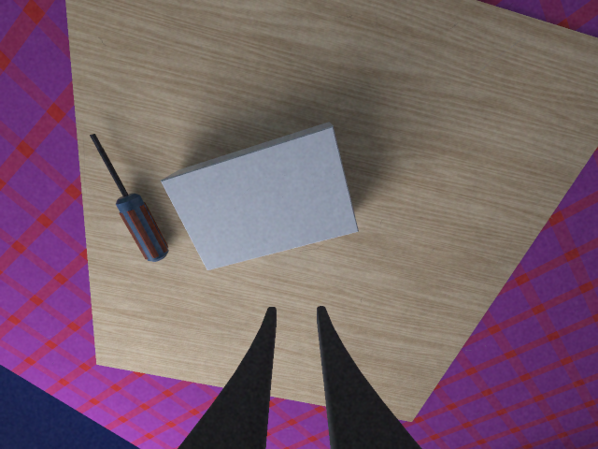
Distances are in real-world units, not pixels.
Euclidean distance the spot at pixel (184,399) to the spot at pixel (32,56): 36.2 cm
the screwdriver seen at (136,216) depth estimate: 21.9 cm
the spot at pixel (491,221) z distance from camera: 23.3 cm
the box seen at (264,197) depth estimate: 19.5 cm
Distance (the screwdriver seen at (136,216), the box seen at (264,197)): 10.7 cm
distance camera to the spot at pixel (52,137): 21.4 cm
